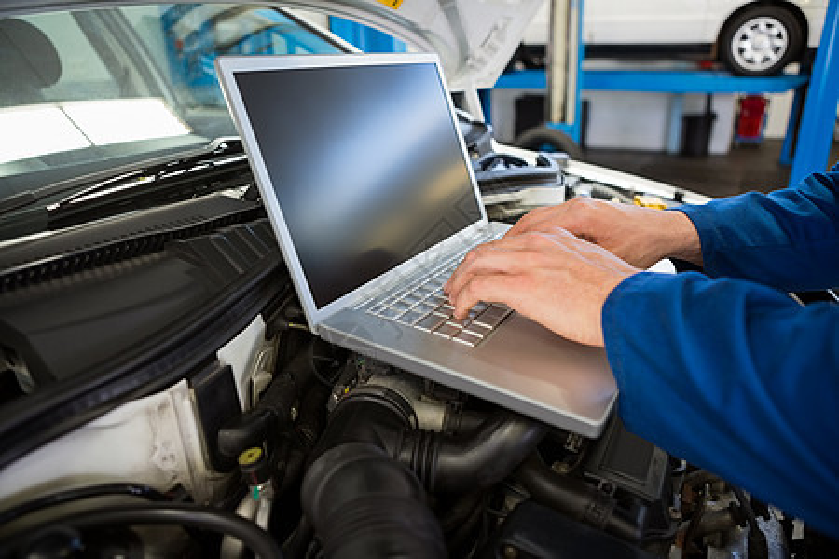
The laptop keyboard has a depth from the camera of 0.575 m.
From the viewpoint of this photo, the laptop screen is 0.613 m away.
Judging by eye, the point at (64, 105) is 0.721 m from the camera.
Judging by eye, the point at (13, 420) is 0.384 m from the camera.
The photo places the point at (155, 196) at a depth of 0.668 m.
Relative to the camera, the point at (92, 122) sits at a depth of 0.736 m.
